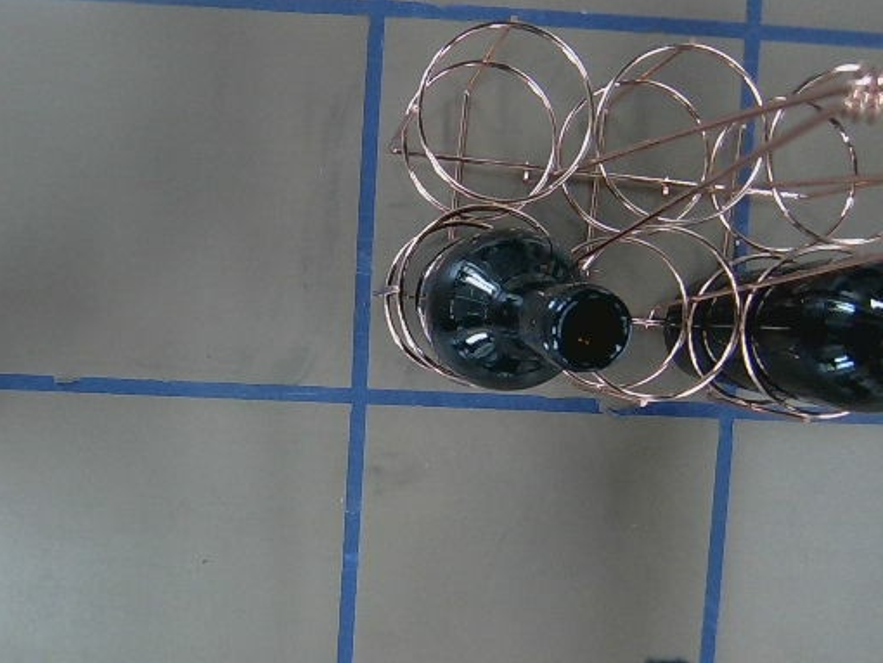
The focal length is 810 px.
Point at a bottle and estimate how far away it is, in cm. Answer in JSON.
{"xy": [511, 315], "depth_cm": 31.7}
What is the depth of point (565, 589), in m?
0.518
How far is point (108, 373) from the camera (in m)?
0.499
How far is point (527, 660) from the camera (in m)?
0.521
